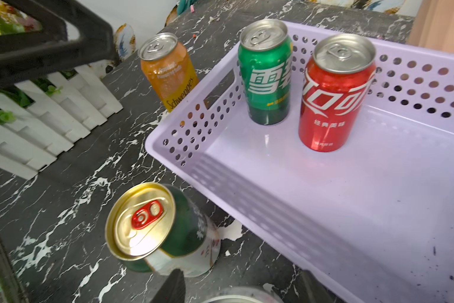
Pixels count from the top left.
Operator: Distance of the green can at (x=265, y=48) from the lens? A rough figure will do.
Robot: Looks like 210 millimetres.
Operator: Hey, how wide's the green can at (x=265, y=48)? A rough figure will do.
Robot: About 61 millimetres.
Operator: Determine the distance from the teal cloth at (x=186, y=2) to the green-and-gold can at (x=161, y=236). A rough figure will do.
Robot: About 676 millimetres.
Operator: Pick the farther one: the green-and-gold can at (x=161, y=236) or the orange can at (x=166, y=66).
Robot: It would be the orange can.
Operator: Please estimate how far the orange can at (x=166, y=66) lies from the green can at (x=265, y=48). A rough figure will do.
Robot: About 124 millimetres.
